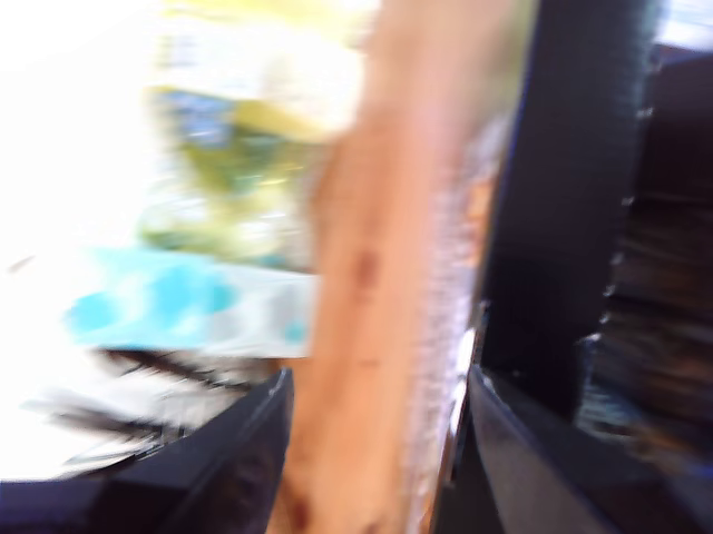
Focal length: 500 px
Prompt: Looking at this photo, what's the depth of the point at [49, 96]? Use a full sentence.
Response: The point at [49, 96] appears at a camera distance of 51.2 centimetres.

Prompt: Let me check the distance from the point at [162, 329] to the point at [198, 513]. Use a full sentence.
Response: The distance from the point at [162, 329] to the point at [198, 513] is 46.8 centimetres.

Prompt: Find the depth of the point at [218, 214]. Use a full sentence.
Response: The range from the camera to the point at [218, 214] is 55.8 centimetres.

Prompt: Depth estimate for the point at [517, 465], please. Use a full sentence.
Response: The distance from the camera to the point at [517, 465] is 10.0 centimetres.

